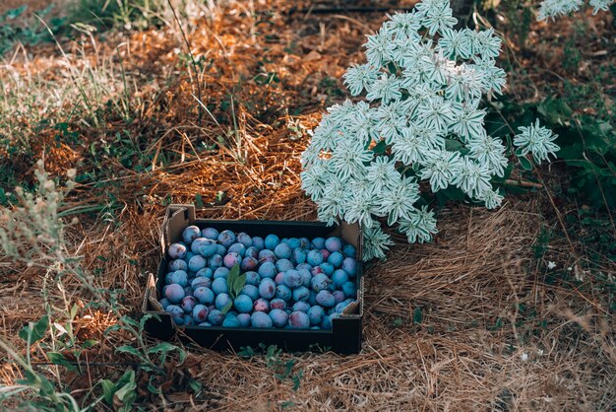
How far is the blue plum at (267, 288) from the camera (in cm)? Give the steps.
Endpoints: (267, 278), (267, 299)
Real span ≈ 7.7 cm
Span in the image = 299 − 278 = 21 px
Focal length ≈ 730 px
Depth = focal length × real span ÷ span in the image = 730 × 7.7 ÷ 21 = 267.7 cm
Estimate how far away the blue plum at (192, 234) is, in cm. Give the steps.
Endpoints: (183, 240), (199, 228)
Real span ≈ 8.1 cm
Span in the image = √((199 − 183)² + (240 − 228)²) = 20 px
Depth = focal length × real span ÷ span in the image = 730 × 8.1 ÷ 20 = 295.6 cm
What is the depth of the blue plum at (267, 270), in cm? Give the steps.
Endpoints: (258, 269), (276, 269)
Real span ≈ 6.7 cm
Span in the image = 276 − 258 = 18 px
Depth = focal length × real span ÷ span in the image = 730 × 6.7 ÷ 18 = 271.7 cm
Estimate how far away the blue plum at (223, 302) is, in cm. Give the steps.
Endpoints: (215, 306), (229, 296)
Real span ≈ 6.3 cm
Span in the image = √((229 − 215)² + (306 − 296)²) = 17 px
Depth = focal length × real span ÷ span in the image = 730 × 6.3 ÷ 17 = 270.5 cm
